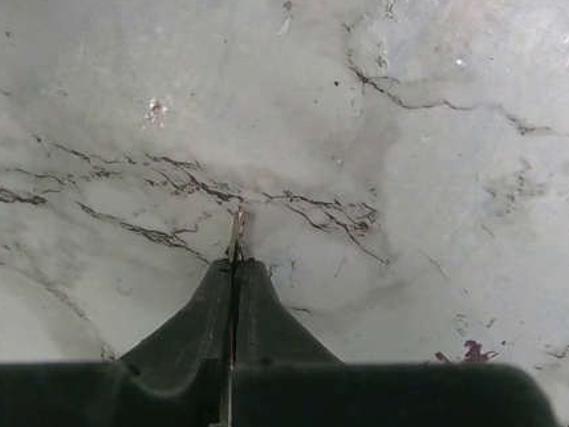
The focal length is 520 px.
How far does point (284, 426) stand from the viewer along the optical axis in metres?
0.033

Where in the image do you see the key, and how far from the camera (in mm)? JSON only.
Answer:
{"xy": [235, 232], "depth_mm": 149}

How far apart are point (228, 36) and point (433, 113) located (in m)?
0.056

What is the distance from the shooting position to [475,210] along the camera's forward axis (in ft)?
0.479

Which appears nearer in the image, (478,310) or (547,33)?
(547,33)

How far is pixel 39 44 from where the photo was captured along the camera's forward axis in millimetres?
134

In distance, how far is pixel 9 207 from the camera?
15.2 centimetres

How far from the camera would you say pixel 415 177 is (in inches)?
5.63

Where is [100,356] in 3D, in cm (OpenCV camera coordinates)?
(-6.2, 4.8, 17.1)

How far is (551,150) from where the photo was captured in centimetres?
13.9

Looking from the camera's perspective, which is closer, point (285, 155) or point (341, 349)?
point (285, 155)

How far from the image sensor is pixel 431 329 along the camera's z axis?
161 mm

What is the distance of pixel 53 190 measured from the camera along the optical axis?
14.9cm

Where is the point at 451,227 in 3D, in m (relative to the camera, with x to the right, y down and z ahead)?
(0.047, 0.004, 0.148)

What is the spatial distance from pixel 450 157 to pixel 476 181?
10mm

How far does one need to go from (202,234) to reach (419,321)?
71 millimetres

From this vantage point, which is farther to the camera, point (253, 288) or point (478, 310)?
point (478, 310)

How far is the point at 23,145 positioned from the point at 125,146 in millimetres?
30
